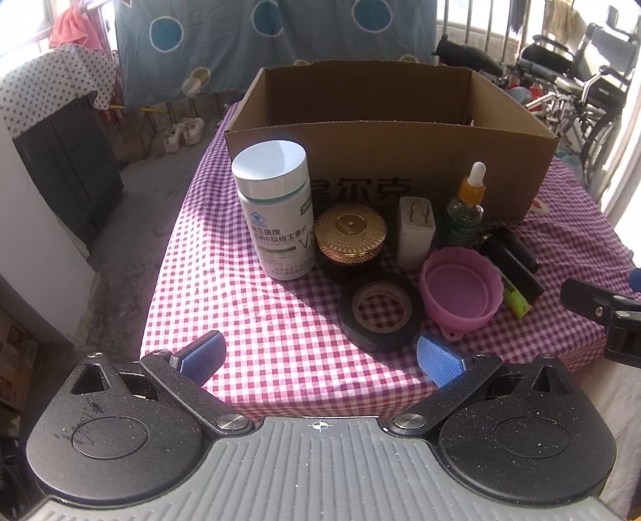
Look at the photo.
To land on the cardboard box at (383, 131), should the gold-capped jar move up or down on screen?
up
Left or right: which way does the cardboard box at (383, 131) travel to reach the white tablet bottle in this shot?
left
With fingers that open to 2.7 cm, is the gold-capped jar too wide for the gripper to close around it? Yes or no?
yes
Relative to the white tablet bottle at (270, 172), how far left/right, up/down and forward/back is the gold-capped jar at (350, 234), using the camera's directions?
right: 5.0 cm, down: 3.1 cm, forward: 5.1 cm
